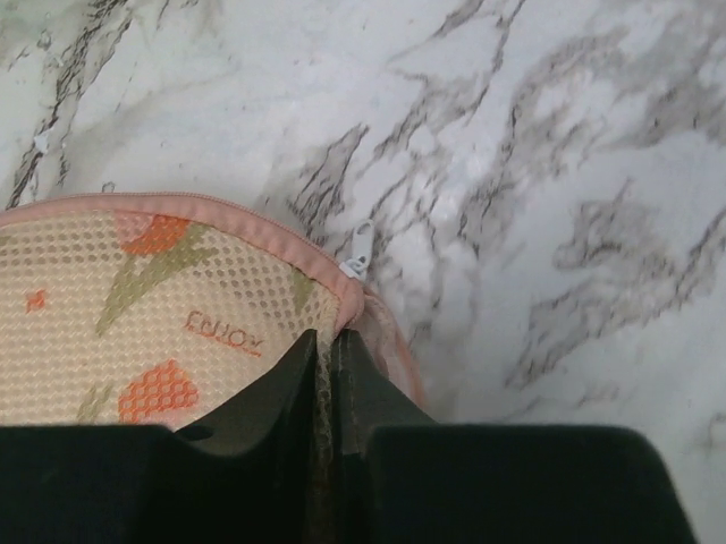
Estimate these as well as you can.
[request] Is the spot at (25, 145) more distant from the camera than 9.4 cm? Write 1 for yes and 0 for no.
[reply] 1
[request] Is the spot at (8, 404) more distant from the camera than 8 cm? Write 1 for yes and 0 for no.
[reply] 1
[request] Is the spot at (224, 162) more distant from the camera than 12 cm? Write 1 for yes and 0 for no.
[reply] 1
